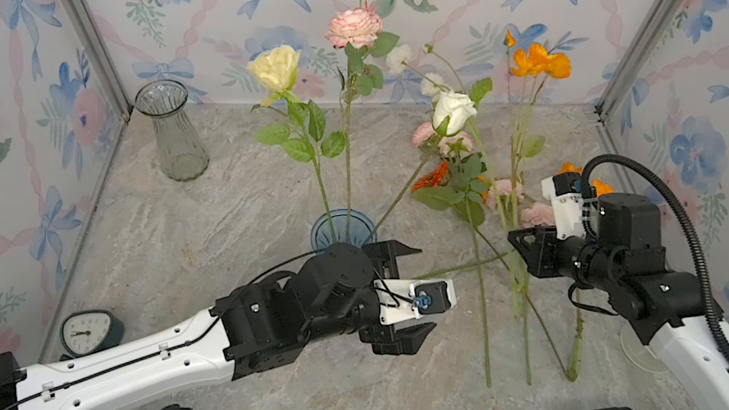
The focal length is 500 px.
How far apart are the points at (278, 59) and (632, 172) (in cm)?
94.3
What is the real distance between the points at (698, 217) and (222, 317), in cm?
92.3
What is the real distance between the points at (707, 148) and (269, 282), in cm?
87.1
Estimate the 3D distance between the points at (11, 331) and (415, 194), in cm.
76.6
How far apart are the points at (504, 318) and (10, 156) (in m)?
0.89
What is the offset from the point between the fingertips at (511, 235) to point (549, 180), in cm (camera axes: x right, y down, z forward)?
2.9, -8.9, -7.5
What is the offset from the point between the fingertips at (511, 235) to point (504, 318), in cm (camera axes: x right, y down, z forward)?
2.6, 16.6, 10.9
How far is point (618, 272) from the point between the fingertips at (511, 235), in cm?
21.2
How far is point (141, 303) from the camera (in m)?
0.92
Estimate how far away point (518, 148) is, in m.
0.84
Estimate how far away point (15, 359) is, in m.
0.45
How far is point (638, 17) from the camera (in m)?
1.08
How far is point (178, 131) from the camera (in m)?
1.00
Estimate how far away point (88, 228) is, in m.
1.07
